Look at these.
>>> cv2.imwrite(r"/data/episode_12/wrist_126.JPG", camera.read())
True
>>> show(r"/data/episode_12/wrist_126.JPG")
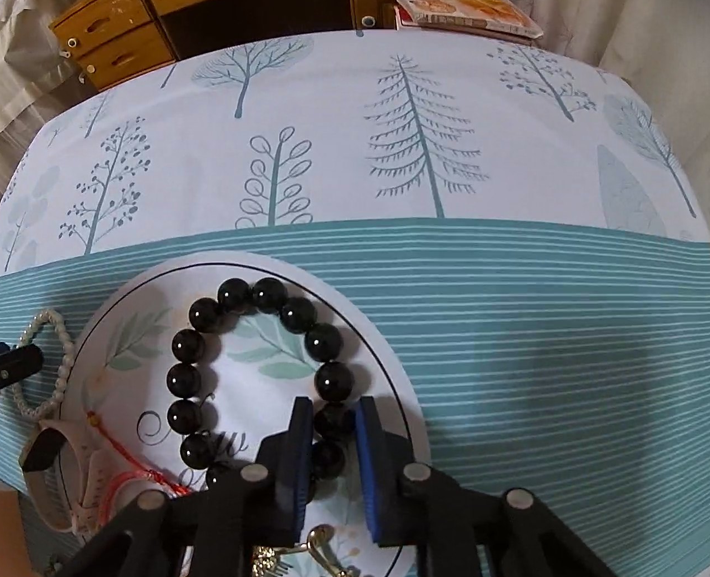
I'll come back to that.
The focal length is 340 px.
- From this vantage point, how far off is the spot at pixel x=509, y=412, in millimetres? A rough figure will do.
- I'd say 123 mm.
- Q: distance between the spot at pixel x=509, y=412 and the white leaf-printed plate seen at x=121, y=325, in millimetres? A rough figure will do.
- Roughly 191 mm in a straight line.
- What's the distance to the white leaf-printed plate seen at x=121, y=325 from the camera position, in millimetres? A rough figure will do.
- Roughly 147 mm.
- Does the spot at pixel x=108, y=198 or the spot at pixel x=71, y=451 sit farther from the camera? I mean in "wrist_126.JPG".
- The spot at pixel x=108, y=198 is deeper.
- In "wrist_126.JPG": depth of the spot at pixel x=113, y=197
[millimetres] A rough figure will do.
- It's about 179 mm away.
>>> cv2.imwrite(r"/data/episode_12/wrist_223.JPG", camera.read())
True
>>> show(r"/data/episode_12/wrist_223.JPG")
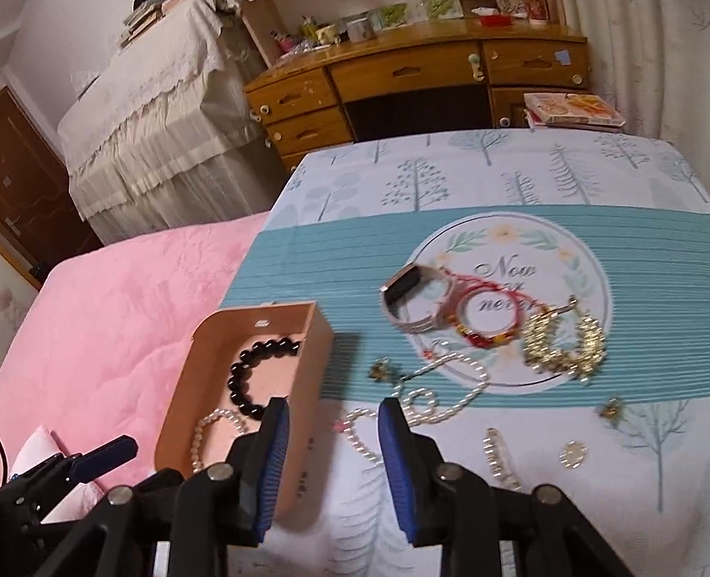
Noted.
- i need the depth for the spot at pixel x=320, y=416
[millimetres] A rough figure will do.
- The spot at pixel x=320, y=416 sits about 265 mm away.
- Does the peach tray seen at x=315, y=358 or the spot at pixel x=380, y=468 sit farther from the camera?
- Looks like the peach tray seen at x=315, y=358.
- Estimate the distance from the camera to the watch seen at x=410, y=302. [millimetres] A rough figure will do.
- The depth is 311 mm.
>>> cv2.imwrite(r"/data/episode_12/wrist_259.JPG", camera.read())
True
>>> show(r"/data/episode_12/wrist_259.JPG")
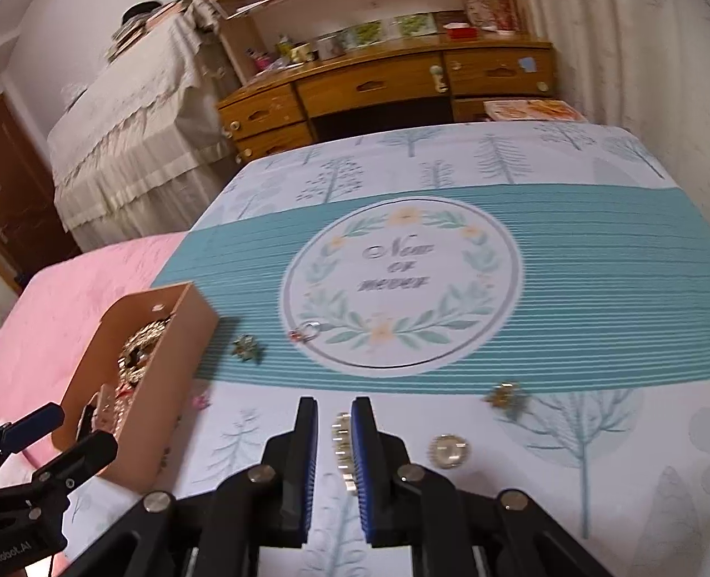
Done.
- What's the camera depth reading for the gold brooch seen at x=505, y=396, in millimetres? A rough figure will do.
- 165 mm or so.
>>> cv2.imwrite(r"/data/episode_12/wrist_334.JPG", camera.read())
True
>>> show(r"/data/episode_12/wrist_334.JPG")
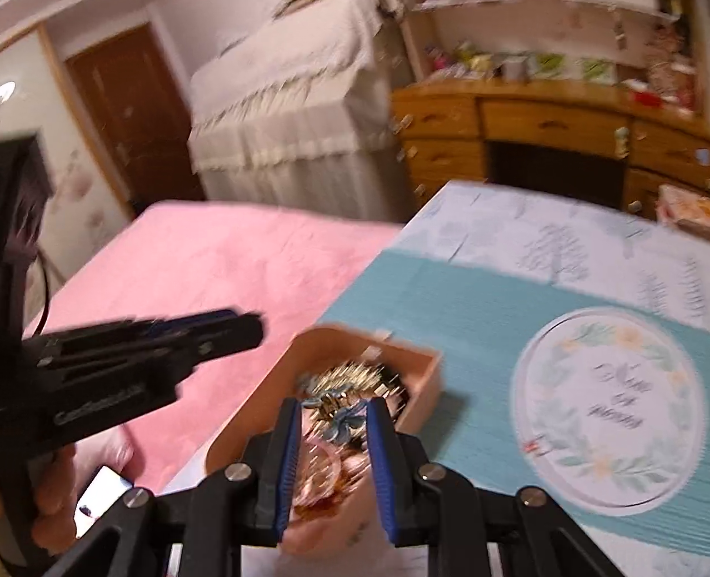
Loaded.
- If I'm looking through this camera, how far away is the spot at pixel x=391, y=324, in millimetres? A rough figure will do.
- 352 mm or so.
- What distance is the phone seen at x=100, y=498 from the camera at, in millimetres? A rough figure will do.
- The camera is 342 mm from the phone seen at x=100, y=498.
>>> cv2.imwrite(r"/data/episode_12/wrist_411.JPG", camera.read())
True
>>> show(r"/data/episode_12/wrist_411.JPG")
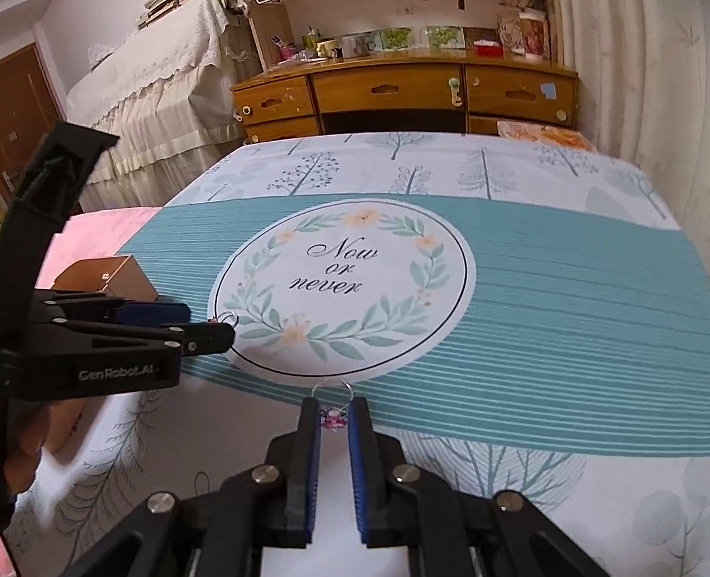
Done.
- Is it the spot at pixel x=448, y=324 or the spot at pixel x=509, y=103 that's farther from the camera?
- The more distant is the spot at pixel x=509, y=103.
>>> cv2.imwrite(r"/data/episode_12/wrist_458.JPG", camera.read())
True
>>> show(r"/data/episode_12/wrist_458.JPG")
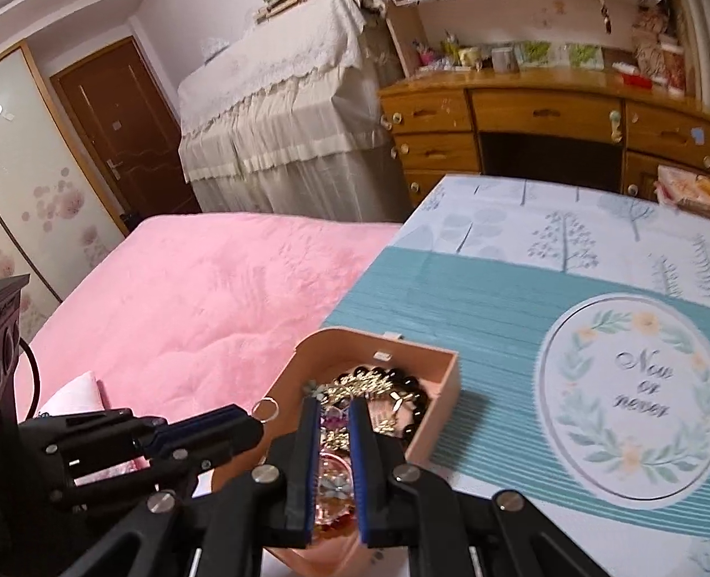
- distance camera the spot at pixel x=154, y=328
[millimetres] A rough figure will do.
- 742 mm, roughly.
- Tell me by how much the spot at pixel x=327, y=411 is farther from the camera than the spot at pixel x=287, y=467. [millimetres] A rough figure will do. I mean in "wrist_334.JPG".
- Roughly 192 mm.
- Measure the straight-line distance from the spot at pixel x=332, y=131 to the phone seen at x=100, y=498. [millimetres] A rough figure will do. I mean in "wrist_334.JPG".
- They're about 1363 mm apart.
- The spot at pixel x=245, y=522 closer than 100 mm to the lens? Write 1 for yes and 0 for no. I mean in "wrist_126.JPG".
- 1
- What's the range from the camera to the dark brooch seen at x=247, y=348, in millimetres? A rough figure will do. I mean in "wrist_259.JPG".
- Its depth is about 247 mm.
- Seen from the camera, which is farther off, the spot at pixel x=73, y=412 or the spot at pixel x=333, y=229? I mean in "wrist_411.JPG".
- Probably the spot at pixel x=333, y=229.
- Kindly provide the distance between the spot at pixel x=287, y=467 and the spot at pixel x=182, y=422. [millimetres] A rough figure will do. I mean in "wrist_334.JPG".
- Around 507 mm.
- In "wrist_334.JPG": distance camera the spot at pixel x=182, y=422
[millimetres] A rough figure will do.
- Approximately 479 mm.
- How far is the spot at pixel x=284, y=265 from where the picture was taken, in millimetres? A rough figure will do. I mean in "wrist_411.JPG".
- 269 mm from the camera.
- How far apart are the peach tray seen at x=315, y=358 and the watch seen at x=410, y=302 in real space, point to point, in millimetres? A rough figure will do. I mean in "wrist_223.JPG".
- Around 101 mm.
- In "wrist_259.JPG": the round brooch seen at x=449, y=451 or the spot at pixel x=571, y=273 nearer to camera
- The round brooch seen at x=449, y=451 sits closer.
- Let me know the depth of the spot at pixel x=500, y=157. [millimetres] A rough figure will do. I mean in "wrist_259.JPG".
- The camera is 363 mm from the spot at pixel x=500, y=157.
